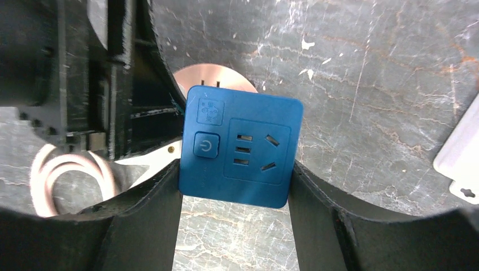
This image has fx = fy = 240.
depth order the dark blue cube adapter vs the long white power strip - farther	the long white power strip
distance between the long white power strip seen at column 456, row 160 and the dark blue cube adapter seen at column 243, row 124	18.4 centimetres
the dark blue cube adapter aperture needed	5.8 centimetres
